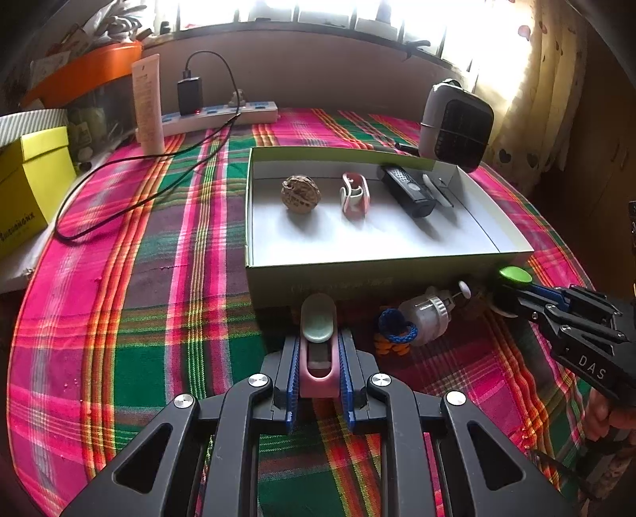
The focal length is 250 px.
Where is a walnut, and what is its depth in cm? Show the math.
Position in the image: (299, 194)
Edges: (286, 179), (313, 208)
Apparent size = sqrt((313 - 286)**2 + (208 - 179)**2) = 40 px
True size ~ 3.1 cm
Depth = focal length * true size / apparent size = 250 * 3.1 / 40 = 19.4 cm
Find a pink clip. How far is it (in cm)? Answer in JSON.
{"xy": [354, 194], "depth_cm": 20.6}
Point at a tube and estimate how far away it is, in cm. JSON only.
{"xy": [146, 98], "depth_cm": 19.1}
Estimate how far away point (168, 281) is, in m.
0.141
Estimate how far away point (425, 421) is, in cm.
6.3
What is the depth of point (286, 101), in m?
0.485
